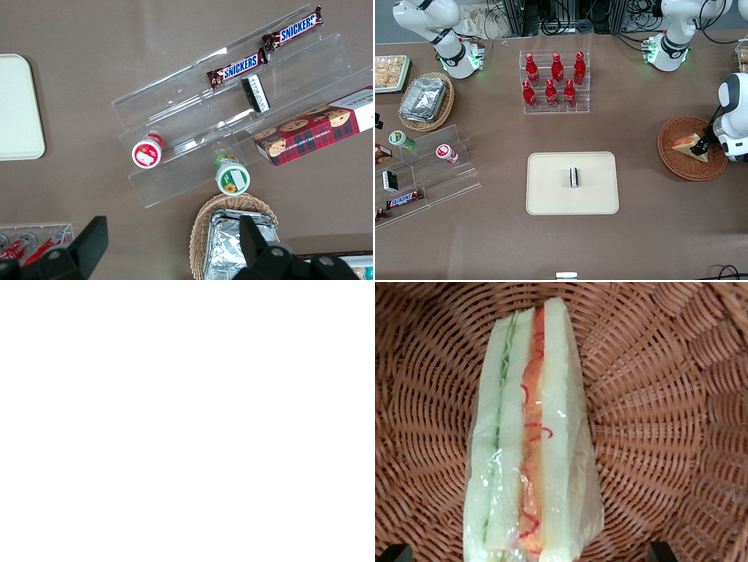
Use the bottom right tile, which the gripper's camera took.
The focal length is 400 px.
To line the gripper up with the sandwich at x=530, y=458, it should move 1.2 centimeters to the left and 3.2 centimeters up.
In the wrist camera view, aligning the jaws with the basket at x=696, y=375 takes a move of 8.4 centimeters to the right and 6.6 centimeters up.
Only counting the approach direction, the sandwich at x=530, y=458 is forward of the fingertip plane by 2.5 centimeters.
